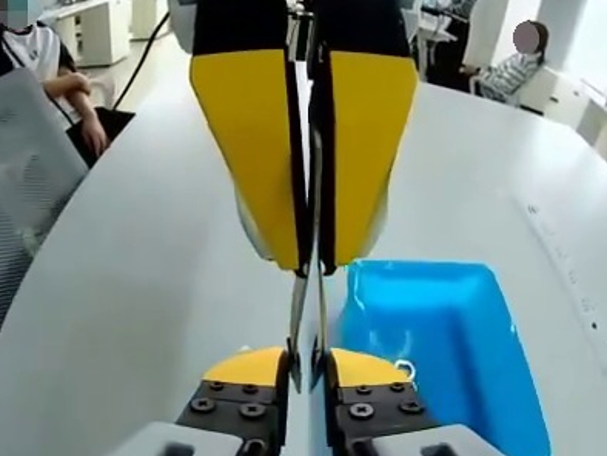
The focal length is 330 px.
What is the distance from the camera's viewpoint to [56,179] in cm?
28.8

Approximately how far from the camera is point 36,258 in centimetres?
23.5

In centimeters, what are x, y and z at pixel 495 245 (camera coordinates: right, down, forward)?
(22.0, 2.4, 32.9)

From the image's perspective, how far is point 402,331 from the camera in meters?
0.242

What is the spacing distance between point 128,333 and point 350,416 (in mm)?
202

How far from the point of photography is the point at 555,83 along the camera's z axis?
2458 mm

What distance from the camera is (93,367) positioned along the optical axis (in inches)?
7.26

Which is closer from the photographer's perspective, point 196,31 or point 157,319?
point 196,31

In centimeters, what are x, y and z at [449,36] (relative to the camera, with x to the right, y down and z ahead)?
(99.9, -129.8, 178.4)

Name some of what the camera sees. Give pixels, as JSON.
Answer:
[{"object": "thin tweezers", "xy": [299, 307]}]

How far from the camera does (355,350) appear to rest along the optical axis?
0.655 feet

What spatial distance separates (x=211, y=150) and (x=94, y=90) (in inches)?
32.45

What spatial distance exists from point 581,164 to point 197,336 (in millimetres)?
869

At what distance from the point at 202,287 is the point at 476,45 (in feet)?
14.385

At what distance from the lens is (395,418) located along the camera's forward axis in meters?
0.069

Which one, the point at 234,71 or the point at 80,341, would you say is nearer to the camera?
the point at 234,71

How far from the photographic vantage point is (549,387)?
0.205 m

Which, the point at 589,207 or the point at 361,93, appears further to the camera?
the point at 589,207
